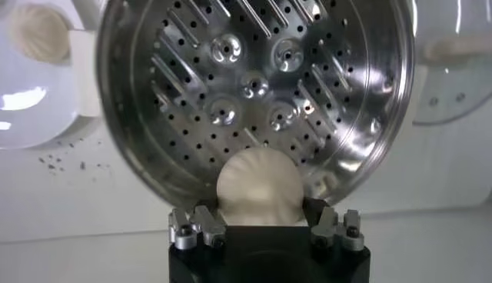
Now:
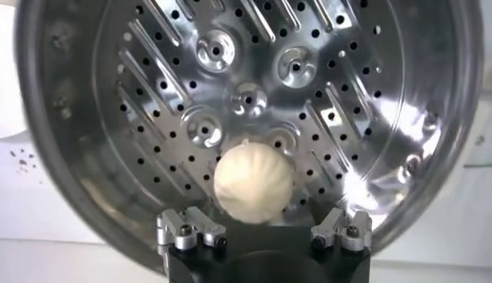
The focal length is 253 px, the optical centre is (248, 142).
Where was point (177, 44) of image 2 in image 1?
[196, 47]
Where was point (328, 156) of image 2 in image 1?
[319, 122]
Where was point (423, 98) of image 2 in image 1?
[382, 69]
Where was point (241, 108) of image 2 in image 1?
[249, 92]
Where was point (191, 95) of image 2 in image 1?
[210, 86]
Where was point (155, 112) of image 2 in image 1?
[182, 102]
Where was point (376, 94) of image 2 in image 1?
[349, 70]
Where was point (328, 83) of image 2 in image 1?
[313, 65]
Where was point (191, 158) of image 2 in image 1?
[213, 136]
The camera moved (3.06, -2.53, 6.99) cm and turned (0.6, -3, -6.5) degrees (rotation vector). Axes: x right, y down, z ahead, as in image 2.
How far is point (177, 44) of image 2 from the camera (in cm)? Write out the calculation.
Match in image 1: (196, 47)
Lens distortion: small
Corrected for the turn = (196, 47) rotated by (-0.6, 3, 6.5) degrees = (221, 46)
Disparity in x = 221 - 177 = 44 px
Pixels from centre = 221 - 248 = -27 px
Depth = (focal length × move right - pixels from centre × move ahead) / disparity = (253 × 3.06 - (-27) × 6.99) / 44 = (774.18 - (-188.73)) / 44 = 962.91 / 44 = 21.9 cm
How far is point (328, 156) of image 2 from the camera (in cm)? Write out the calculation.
Match in image 1: (319, 122)
Lens distortion: small
Corrected for the turn = (319, 122) rotated by (-0.6, 3, 6.5) degrees = (335, 133)
Disparity in y = 133 - 156 = -23 px
Pixels from centre = 133 - 142 = -9 px
Depth = (focal length × move down - pixels from centre × move ahead) / disparity = (253 × (-2.53) - (-9) × 6.99) / (-23) = (-640.09 - (-62.91)) / (-23) = -577.18 / (-23) = 25.1 cm
